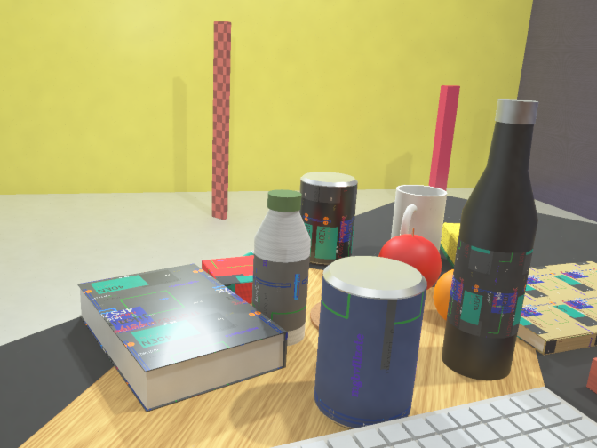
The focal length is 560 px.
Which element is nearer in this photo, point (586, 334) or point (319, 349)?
point (319, 349)

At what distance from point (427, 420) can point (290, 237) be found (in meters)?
0.185

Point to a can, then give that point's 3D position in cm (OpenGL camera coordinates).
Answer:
[329, 214], at (3.8, 1.2, -69.1)

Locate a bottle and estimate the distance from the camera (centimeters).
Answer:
[494,252], 44.1 centimeters

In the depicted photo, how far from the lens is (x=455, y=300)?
47.5 cm

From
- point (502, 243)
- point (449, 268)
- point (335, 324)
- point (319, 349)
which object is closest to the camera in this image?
point (335, 324)

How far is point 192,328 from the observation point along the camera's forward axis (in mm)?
460

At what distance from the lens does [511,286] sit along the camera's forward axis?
0.449m

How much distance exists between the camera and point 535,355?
0.520 meters

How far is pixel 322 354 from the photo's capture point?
1.312 feet

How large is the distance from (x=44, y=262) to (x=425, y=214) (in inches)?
90.97

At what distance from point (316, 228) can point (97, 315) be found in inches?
11.74

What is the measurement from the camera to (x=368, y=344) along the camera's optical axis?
0.373m

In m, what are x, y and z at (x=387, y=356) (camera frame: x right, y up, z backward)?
(0.061, -0.090, -0.376)

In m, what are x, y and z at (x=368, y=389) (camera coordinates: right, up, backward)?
(0.048, -0.114, -0.383)

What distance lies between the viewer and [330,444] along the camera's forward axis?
35.8 cm

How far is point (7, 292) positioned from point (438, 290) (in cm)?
215.5

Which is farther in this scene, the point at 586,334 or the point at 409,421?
the point at 586,334

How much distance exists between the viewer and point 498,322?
1.498 feet
